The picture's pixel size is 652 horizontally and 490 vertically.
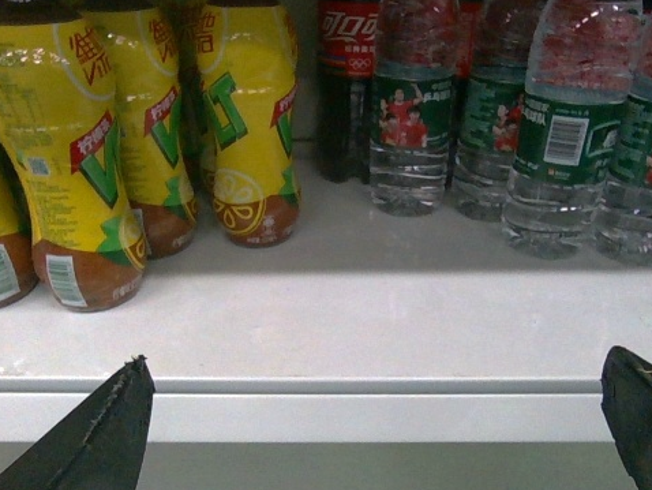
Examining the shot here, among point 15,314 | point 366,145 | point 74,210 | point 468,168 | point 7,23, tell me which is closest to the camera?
point 7,23

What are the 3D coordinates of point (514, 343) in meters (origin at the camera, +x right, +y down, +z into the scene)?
(0.113, 0.059, 0.330)

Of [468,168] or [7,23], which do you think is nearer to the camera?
[7,23]

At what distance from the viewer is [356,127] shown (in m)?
0.495

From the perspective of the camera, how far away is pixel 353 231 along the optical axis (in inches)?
17.78

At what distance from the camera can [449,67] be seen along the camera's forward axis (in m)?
0.420

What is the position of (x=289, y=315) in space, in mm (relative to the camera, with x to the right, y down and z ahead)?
(-23, 46, 351)

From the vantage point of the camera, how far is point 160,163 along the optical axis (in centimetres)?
37.7

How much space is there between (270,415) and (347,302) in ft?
0.319

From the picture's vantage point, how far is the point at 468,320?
1.144 ft

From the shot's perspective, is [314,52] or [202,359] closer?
[202,359]

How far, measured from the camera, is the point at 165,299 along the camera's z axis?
36.4cm

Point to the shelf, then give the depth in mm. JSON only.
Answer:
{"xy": [326, 314], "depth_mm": 353}

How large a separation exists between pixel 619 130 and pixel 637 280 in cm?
10.6

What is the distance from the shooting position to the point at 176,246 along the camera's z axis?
41.0 cm

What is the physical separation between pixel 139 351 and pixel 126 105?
154 mm

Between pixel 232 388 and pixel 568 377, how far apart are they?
187 millimetres

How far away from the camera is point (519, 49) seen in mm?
401
